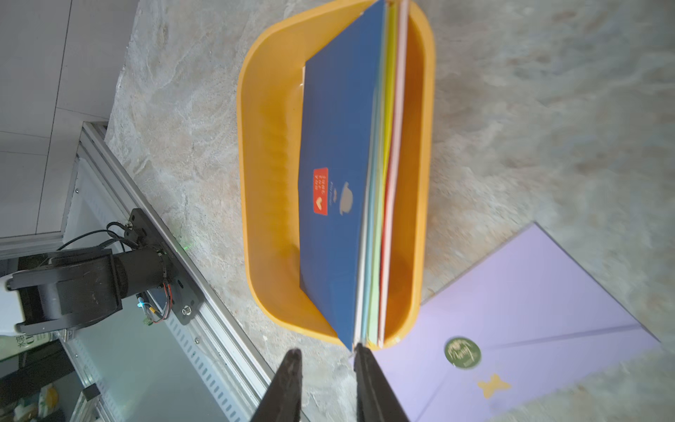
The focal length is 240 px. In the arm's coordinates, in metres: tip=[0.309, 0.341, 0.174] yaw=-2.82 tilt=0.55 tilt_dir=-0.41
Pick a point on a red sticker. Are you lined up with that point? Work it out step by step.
Red sticker: pixel (322, 172)
Going straight down, the gripper lands at: (373, 291)
Gap right in the picture ≈ -0.060 m
Gap up in the picture ≈ 0.080 m
Picture right, in the arm's axes = (cos(yaw), sin(yaw)) = (cos(-2.82), sin(-2.82)) = (-0.949, -0.316)
Picture up, in the arm's axes = (-sin(yaw), cos(yaw)) = (0.316, -0.949)
Move = gap right × picture right + gap up × picture up = -0.060 × (-0.949, -0.316) + 0.080 × (0.316, -0.949) = (0.082, -0.057) m
New position = tip + move = (0.309, 0.341) + (0.082, -0.057) = (0.391, 0.284) m
Distance to move = √(0.082² + (-0.057)²) = 0.100 m
Lined up (within 0.02 m)? 0.100 ≥ 0.02, so no
